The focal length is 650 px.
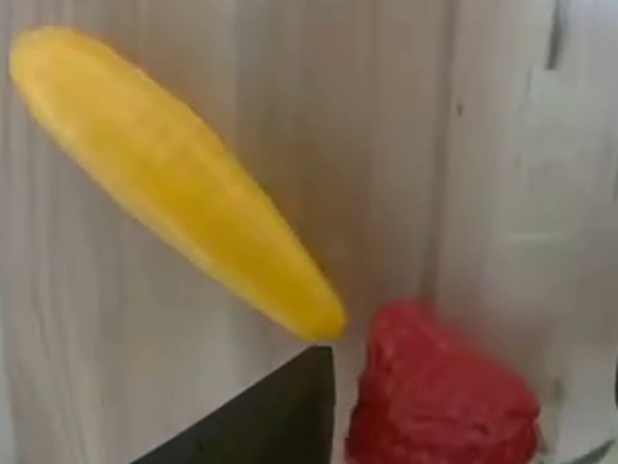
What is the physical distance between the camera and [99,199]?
0.383 feet

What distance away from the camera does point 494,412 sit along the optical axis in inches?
3.67

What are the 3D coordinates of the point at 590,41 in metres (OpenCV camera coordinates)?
(0.044, -0.030, 0.096)

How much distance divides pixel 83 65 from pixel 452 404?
2.81 inches

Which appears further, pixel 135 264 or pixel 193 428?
pixel 135 264

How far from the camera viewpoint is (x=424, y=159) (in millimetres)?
106

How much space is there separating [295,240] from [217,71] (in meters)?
0.029

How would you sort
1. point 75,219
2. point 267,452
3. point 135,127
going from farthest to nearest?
point 75,219
point 135,127
point 267,452

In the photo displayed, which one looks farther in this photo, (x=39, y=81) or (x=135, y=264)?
(x=135, y=264)

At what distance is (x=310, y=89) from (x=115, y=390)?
0.067m

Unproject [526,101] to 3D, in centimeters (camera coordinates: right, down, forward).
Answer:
(3.5, -2.1, 10.0)

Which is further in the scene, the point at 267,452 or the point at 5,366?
the point at 5,366

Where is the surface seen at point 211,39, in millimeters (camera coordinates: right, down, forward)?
(-15, -30, 106)

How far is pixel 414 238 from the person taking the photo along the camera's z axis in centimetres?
11.0

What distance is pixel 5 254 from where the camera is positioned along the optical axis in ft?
0.401

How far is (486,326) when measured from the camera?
11.2 centimetres

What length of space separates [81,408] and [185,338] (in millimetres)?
26

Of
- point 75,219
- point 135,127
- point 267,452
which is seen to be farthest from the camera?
point 75,219

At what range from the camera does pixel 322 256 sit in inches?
4.45

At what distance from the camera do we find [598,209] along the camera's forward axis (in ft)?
0.338

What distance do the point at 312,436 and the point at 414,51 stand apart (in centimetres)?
6.0

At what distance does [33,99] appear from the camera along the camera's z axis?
0.323 feet

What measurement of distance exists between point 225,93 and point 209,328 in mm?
41
